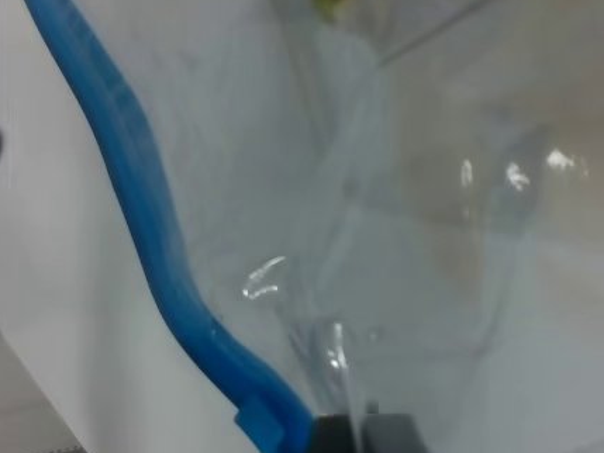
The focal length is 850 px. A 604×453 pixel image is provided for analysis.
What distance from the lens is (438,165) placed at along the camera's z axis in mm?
309

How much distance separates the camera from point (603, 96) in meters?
0.248

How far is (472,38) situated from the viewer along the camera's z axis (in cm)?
29.2

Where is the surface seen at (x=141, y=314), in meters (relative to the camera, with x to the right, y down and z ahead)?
(-0.093, 0.051, 0.492)

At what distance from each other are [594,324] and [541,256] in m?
0.028

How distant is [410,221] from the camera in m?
0.323

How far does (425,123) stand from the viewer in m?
0.312

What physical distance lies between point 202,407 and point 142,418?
0.263 ft

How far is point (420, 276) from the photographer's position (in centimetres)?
32.2

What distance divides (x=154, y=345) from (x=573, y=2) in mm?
317

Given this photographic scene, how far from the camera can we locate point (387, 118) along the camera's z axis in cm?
32.8

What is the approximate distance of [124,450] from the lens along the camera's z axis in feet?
1.815

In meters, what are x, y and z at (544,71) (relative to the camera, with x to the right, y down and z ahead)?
(0.076, -0.049, 0.267)

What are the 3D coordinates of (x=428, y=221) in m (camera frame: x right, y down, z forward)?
(0.047, -0.002, 0.316)

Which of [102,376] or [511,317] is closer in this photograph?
[511,317]

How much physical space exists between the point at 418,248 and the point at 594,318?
0.260 feet

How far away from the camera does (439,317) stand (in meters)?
0.316

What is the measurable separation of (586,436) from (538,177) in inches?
3.33

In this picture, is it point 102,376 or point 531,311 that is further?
point 102,376

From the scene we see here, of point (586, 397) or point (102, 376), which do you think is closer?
point (586, 397)

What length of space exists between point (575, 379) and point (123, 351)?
321 mm
